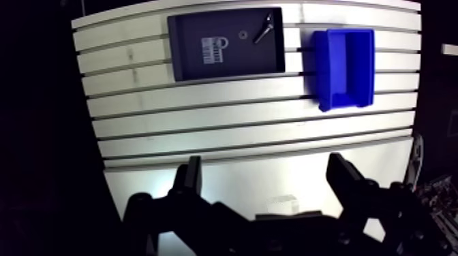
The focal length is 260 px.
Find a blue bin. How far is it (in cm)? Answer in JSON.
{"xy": [344, 57], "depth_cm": 49.2}
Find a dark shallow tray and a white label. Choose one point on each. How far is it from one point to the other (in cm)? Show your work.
Dark shallow tray: pixel (194, 31), depth ≈ 46.6 cm
White label: pixel (213, 50), depth ≈ 48.0 cm
Offset in the image plane ≈ 4.9 cm
Depth offset = 48.0 - 46.6 = 1.4 cm
Distance = sqrt(offset in the image plane^2 + depth offset^2) = sqrt(4.9^2 + 1.4^2) = 5.1 cm
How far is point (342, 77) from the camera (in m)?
0.508
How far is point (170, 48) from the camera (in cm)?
45.3
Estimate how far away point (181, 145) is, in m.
0.562
